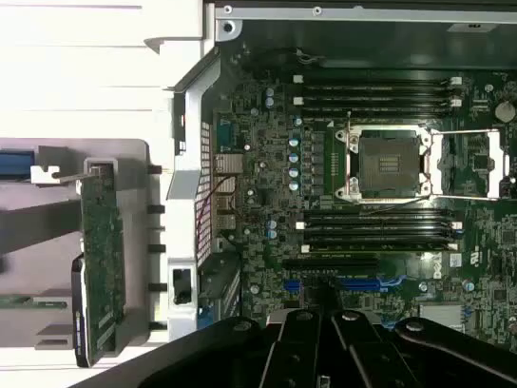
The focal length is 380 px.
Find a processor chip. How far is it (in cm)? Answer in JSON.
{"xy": [390, 161], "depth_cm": 35.9}
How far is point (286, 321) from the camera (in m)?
0.105
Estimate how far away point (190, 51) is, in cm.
20.8
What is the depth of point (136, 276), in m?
0.372
